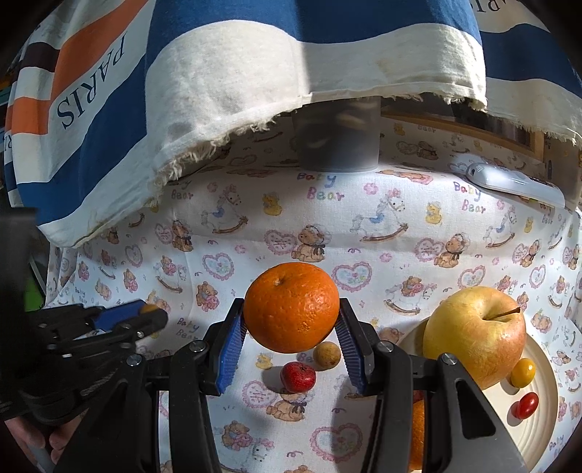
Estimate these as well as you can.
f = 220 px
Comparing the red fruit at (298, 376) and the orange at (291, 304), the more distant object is the red fruit.
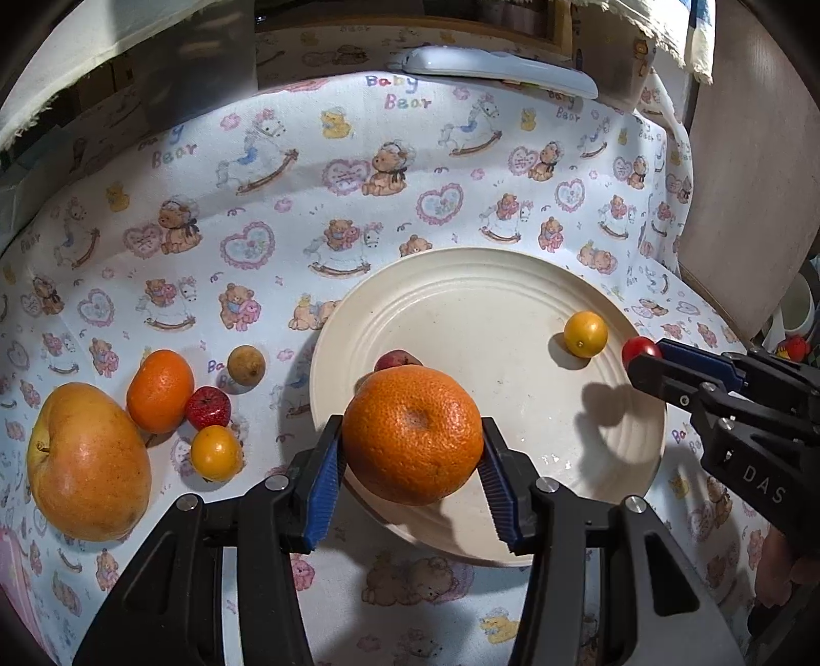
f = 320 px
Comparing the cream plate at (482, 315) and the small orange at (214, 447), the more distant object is the cream plate.
